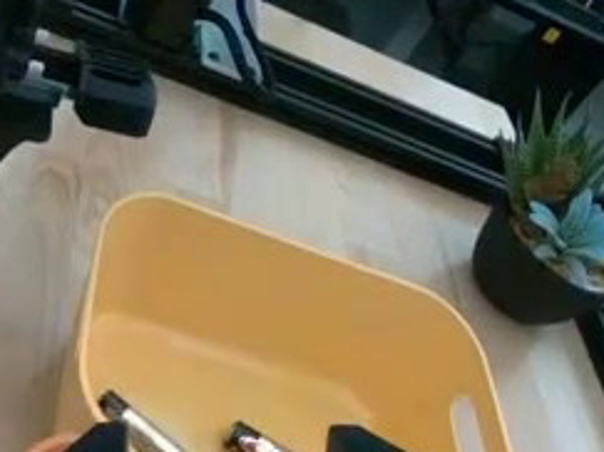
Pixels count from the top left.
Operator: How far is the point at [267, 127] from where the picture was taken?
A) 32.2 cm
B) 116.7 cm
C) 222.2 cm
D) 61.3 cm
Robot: D
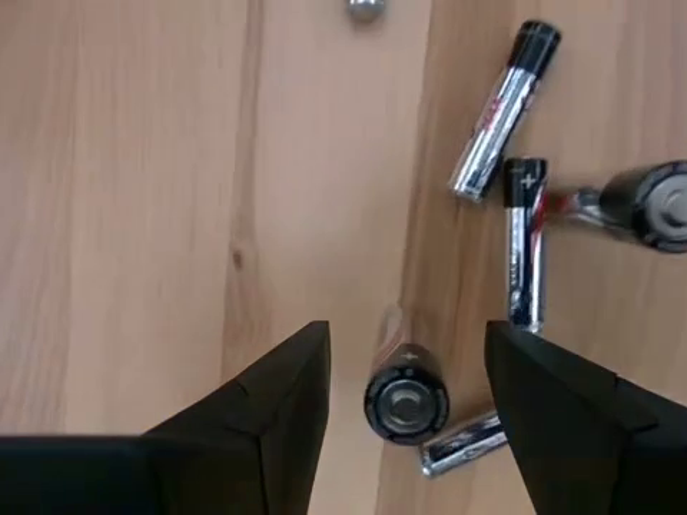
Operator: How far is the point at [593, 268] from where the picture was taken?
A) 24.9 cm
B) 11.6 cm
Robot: B
